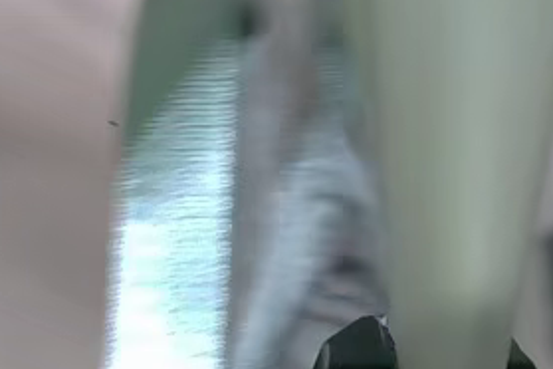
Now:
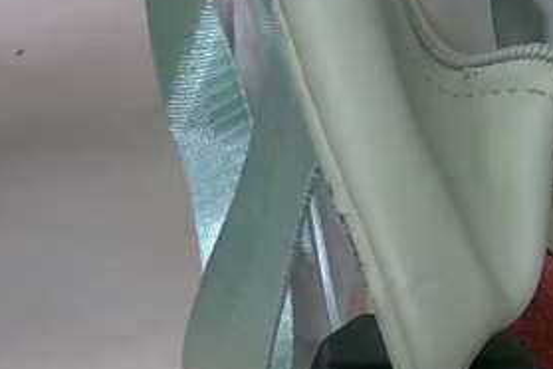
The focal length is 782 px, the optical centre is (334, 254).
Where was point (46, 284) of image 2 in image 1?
out of view
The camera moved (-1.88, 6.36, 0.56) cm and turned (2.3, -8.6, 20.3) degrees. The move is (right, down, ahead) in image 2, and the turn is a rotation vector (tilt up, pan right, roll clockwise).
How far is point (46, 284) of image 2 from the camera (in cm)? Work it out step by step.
Same point in image 1: out of view, so can't triangulate
Depth by eye ~ 25.1 cm
